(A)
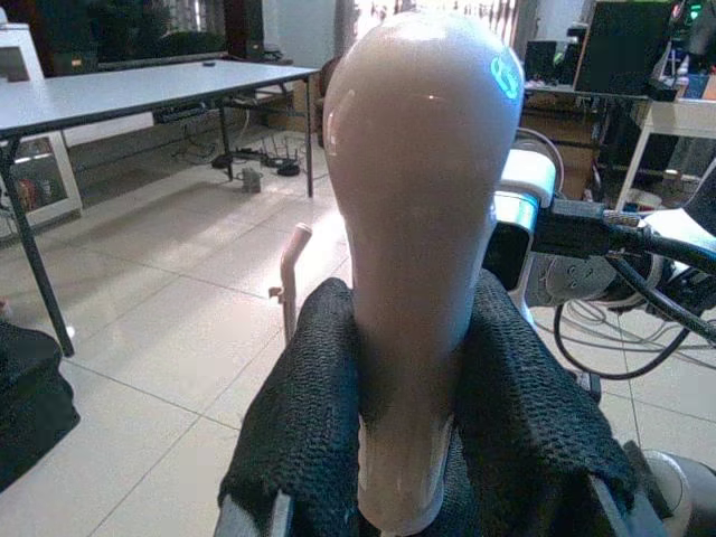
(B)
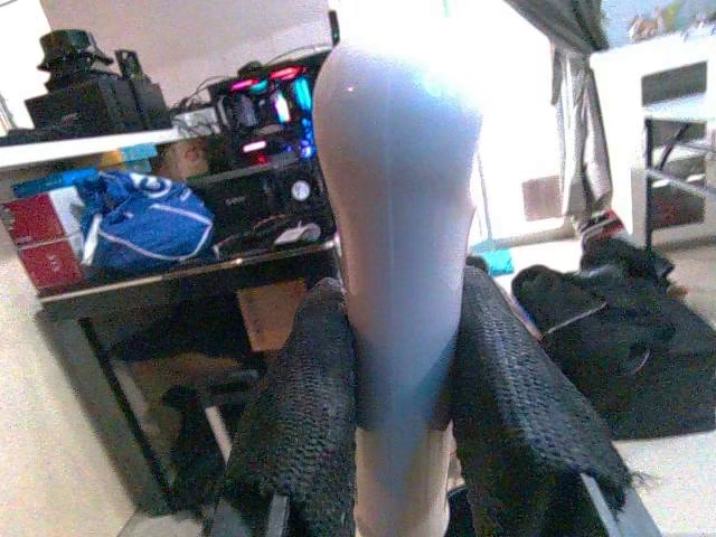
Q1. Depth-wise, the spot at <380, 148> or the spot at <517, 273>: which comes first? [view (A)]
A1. The spot at <380, 148>.

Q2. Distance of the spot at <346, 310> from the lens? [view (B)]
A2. 81 millimetres.

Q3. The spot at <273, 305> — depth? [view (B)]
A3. 985 millimetres.

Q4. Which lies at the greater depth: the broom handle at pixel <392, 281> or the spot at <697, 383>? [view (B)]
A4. The spot at <697, 383>.

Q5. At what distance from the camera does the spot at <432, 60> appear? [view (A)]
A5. 61 millimetres.

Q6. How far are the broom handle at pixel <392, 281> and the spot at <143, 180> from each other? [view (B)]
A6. 1063 millimetres.

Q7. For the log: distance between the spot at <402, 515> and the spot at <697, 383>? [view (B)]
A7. 1175 millimetres.

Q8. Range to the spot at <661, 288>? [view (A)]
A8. 311 millimetres.

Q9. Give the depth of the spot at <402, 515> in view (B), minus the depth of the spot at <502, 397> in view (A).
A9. 27 millimetres.

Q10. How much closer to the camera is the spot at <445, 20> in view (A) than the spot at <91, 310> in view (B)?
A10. 895 millimetres.

